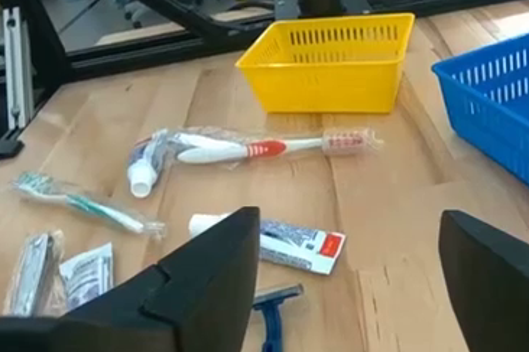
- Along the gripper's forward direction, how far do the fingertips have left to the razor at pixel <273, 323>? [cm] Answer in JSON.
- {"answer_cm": 10.8}
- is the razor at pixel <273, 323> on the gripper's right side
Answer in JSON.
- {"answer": false}
